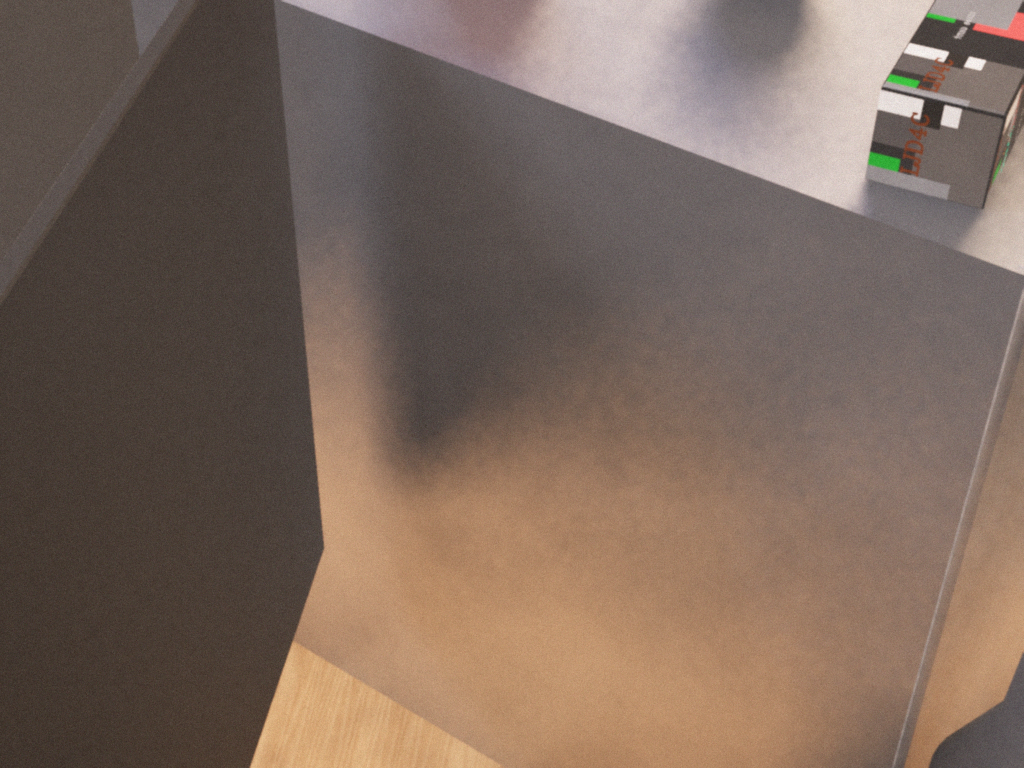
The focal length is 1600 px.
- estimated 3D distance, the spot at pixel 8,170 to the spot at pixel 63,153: 11.2 cm.
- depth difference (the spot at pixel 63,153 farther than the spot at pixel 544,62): 247.7 cm.
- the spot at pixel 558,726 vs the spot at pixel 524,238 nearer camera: The spot at pixel 524,238.
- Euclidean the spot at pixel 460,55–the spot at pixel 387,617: 39.2 cm.
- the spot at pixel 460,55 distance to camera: 68.3 cm.
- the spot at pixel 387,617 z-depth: 95.3 cm.
